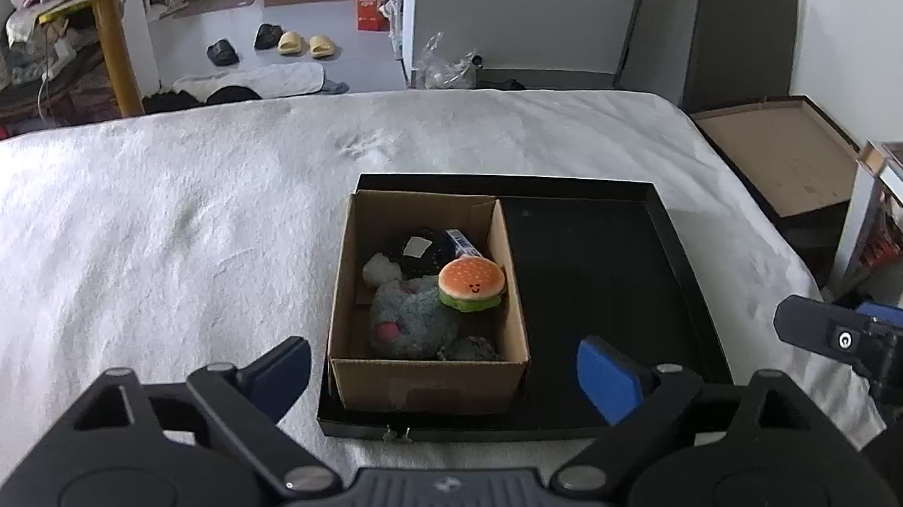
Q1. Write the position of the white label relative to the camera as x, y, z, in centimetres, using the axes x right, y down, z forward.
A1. [-2.7, 1.7, 46.6]

